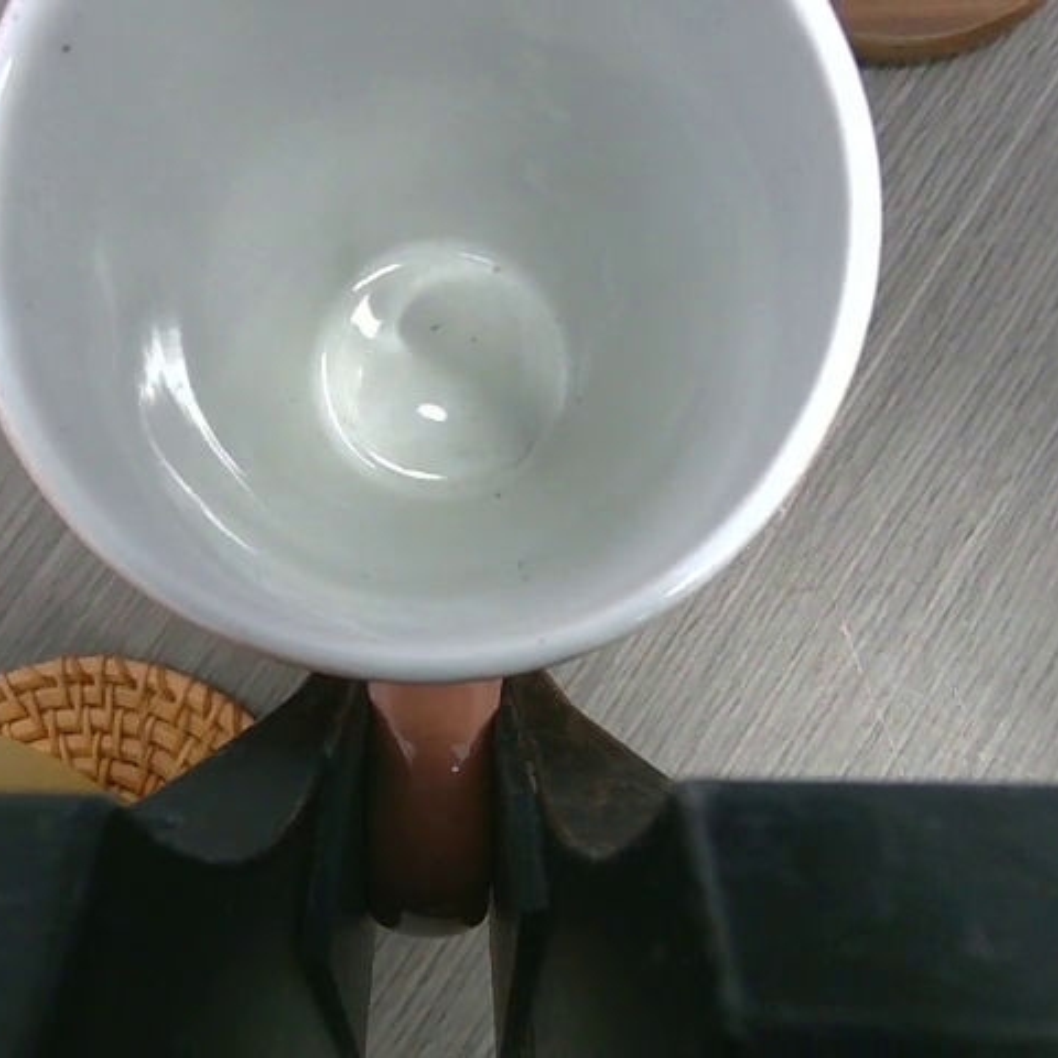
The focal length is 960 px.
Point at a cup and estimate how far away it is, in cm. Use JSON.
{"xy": [417, 258], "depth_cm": 15.4}
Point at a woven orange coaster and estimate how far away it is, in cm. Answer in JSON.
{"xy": [126, 717], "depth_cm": 19.6}
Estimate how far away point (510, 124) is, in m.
0.12
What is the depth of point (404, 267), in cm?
15.5
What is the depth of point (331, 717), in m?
0.10
